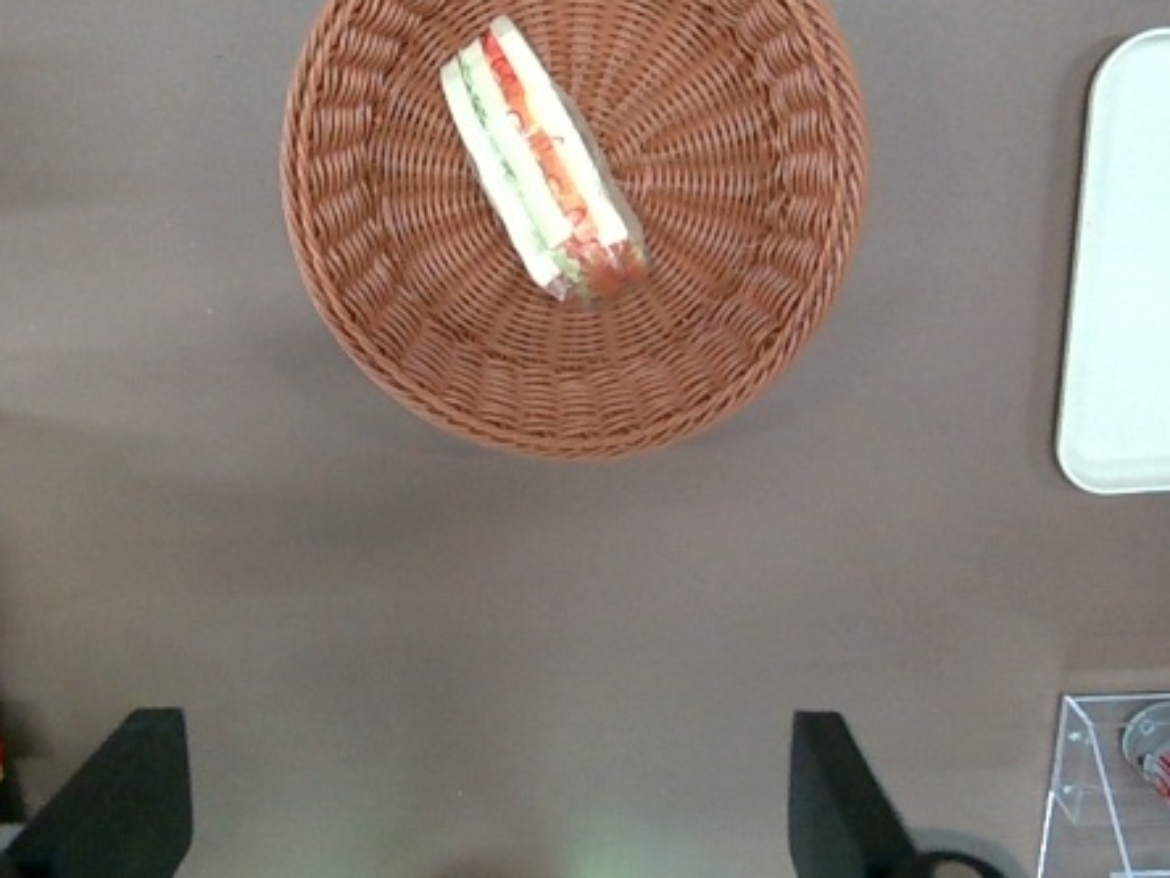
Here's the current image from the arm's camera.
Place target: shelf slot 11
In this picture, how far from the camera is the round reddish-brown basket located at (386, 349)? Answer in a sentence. The round reddish-brown basket located at (386, 349) is at a depth of 54.4 centimetres.
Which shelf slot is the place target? Shelf slot 11
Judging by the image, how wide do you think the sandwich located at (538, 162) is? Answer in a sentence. Width-wise, the sandwich located at (538, 162) comes in at 5.3 centimetres.
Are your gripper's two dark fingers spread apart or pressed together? They are spread apart.
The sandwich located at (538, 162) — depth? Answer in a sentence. The sandwich located at (538, 162) is at a depth of 46.7 centimetres.
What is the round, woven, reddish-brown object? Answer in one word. Basket
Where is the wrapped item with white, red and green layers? It is in the round woven container.
